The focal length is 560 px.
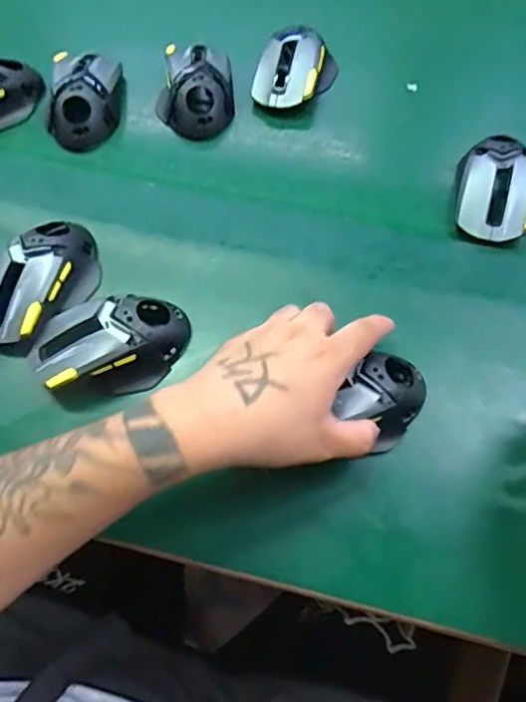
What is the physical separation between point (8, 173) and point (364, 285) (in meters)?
0.350

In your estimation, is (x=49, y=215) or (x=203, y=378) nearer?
(x=203, y=378)

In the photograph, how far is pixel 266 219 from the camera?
490mm

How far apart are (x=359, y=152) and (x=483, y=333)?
0.678 ft

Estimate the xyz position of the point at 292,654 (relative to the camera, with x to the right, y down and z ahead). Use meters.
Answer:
(0.026, 0.266, 0.493)

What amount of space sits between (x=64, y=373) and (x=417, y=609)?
29.1cm

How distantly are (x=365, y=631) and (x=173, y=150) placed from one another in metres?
0.467

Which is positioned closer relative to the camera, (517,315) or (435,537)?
(435,537)

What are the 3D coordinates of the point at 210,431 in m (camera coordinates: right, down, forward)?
(-0.029, 0.045, 0.317)

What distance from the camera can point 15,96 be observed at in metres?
0.541

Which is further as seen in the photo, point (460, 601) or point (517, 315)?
point (517, 315)

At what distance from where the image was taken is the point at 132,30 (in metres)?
0.703

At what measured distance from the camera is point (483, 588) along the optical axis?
371 millimetres

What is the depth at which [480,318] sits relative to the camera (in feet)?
1.473

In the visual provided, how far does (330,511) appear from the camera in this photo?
39.1 centimetres

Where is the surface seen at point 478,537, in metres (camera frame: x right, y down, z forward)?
(0.147, 0.128, 0.385)

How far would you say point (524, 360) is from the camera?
17.26 inches

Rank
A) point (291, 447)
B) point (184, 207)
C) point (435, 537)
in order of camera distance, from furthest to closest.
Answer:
1. point (184, 207)
2. point (435, 537)
3. point (291, 447)

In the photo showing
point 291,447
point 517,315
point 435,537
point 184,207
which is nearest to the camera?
point 291,447

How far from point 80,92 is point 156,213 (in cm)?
13.7

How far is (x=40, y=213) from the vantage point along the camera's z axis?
1.565 ft

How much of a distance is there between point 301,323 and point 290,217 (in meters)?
0.157

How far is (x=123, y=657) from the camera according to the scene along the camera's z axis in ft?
1.485
